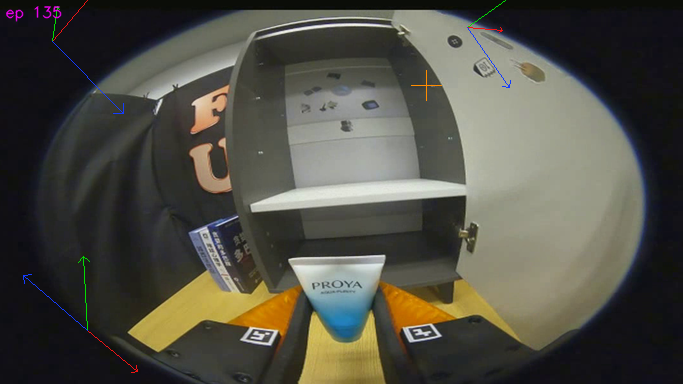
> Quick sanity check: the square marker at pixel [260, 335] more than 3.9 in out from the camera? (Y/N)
N
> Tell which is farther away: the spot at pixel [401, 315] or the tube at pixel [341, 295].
The tube at pixel [341, 295]
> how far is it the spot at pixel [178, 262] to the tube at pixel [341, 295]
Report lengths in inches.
46.5 in
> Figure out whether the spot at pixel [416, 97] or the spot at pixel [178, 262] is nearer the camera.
The spot at pixel [416, 97]
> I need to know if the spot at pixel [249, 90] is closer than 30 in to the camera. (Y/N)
Y
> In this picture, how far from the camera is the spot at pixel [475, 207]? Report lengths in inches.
11.6 in
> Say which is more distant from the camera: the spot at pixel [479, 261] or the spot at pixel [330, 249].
The spot at pixel [330, 249]
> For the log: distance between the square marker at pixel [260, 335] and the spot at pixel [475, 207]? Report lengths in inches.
13.7 in
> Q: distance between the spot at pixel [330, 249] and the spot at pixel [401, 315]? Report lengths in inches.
19.3 in
